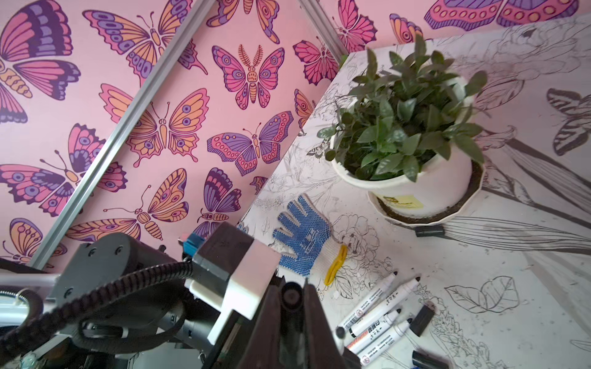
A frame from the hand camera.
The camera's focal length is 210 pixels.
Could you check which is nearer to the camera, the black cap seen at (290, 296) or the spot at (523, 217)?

the black cap seen at (290, 296)

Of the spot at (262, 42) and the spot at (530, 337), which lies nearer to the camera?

It's the spot at (530, 337).

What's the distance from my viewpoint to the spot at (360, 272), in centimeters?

The depth is 34.7 cm.

